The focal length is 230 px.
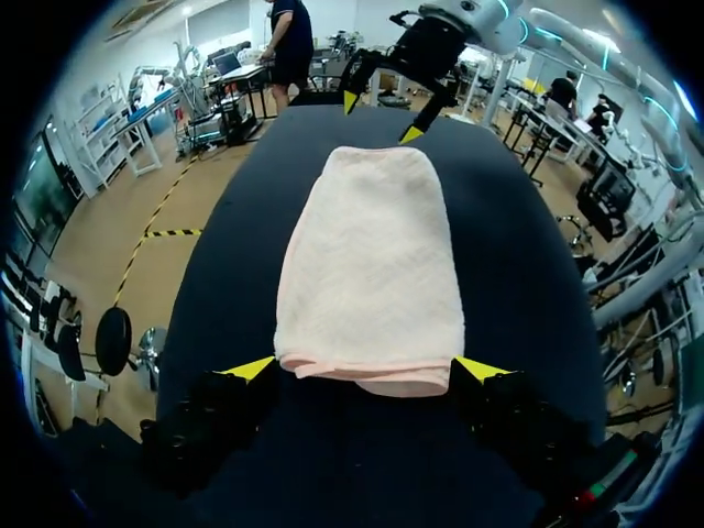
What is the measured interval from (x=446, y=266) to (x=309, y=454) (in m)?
0.250

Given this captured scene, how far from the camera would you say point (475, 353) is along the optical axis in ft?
0.770

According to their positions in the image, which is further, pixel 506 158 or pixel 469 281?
pixel 506 158

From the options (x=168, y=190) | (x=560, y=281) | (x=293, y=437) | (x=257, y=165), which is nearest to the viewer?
(x=293, y=437)

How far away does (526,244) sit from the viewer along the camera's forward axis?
12.90 inches

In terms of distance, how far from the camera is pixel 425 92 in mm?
2618

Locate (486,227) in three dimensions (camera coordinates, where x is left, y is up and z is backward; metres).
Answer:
(-0.204, 0.074, -0.336)

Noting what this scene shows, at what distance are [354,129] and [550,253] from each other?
0.490 meters

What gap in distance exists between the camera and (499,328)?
0.251m

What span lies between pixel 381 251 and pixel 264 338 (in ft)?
0.529

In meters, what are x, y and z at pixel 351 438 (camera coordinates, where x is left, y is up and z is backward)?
(0.010, -0.161, -0.185)

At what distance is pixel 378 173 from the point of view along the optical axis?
329 mm

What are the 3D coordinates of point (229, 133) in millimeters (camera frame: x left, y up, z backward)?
(1221, 1285, -1621)

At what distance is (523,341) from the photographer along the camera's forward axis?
24.2cm

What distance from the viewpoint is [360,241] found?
0.270m

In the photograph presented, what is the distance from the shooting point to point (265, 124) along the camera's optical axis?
6.274 ft

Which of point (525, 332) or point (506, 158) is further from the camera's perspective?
point (506, 158)

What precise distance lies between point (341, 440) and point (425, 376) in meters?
0.104

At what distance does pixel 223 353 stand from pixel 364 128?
526 millimetres

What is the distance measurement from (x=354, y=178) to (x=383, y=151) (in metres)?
0.072

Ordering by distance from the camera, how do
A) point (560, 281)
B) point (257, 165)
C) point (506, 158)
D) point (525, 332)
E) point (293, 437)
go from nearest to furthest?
point (293, 437)
point (525, 332)
point (560, 281)
point (257, 165)
point (506, 158)

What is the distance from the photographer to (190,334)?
21.8 cm

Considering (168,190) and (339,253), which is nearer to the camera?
(339,253)
